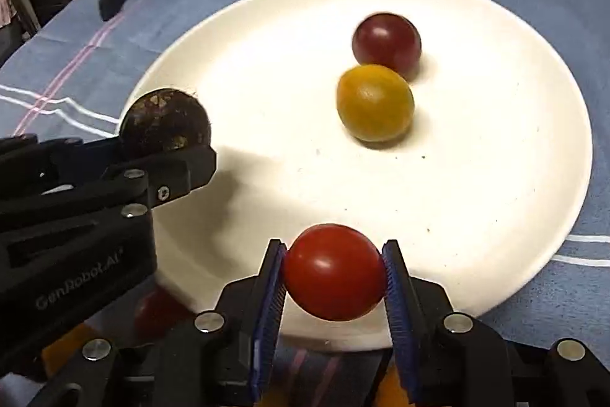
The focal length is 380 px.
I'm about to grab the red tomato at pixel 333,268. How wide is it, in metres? 0.030 m
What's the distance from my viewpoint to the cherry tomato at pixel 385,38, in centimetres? 20.4 cm
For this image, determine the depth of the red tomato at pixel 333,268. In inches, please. 4.0 in
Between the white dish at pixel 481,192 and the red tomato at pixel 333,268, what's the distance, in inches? 4.0 in
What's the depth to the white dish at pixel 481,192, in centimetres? 17.3 cm
